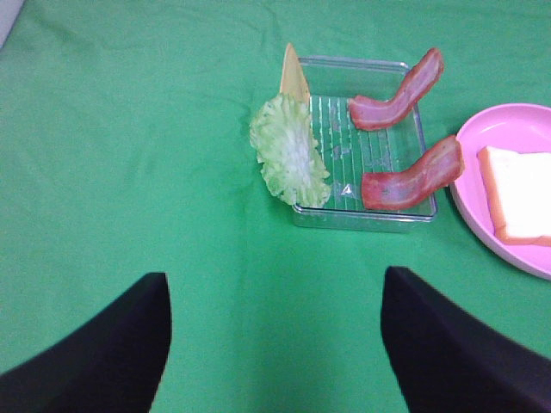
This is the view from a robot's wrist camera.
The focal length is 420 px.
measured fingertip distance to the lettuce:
27.1 centimetres
